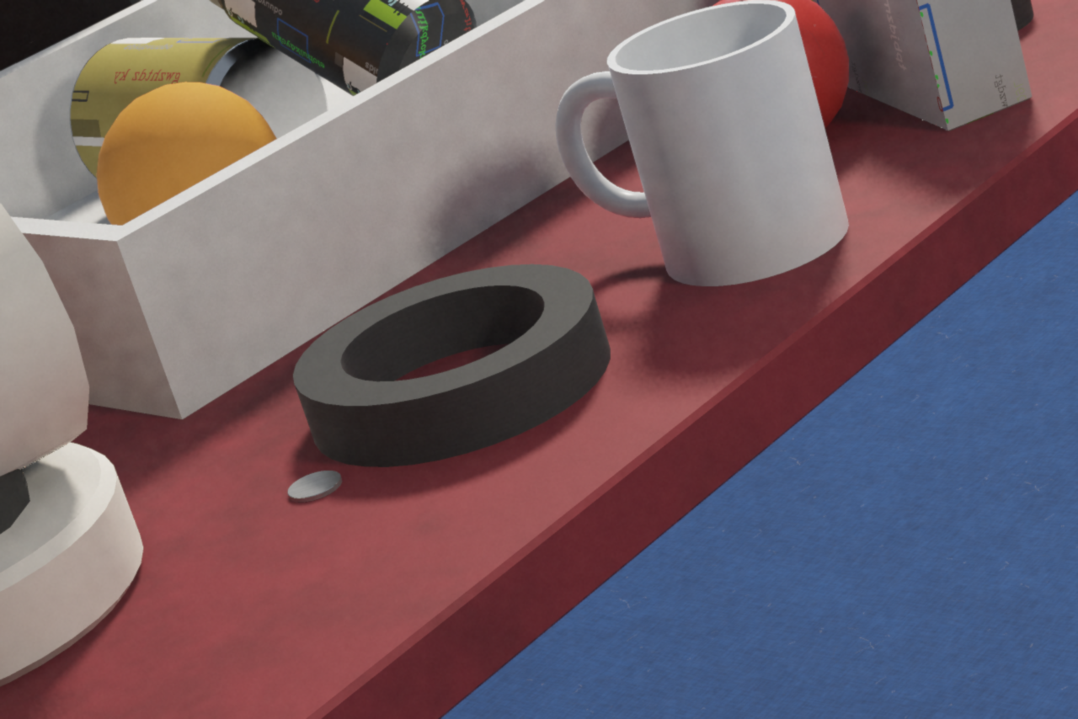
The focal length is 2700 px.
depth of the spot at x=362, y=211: 1.079 m
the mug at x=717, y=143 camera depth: 0.970 m
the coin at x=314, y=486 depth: 0.927 m
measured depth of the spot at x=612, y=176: 1.143 m
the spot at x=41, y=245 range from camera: 1.037 m
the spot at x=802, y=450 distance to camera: 2.616 m
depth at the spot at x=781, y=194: 0.980 m
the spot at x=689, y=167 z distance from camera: 0.977 m
